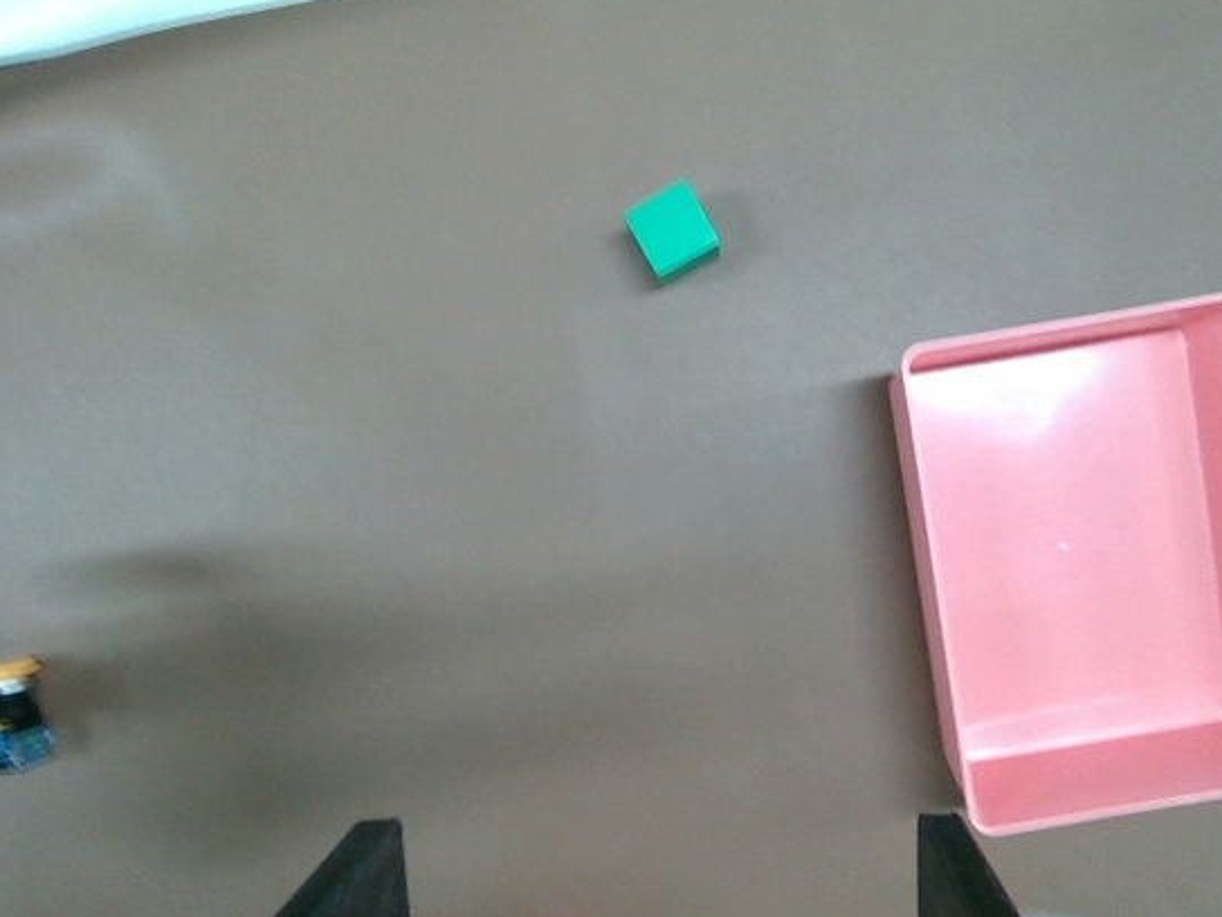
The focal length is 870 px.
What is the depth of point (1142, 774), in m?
0.604
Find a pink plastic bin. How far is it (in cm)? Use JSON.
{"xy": [1106, 468], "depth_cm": 64.7}
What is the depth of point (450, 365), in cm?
65.1
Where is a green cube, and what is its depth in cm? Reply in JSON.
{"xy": [672, 228], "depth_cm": 59.6}
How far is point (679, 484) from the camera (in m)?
0.654
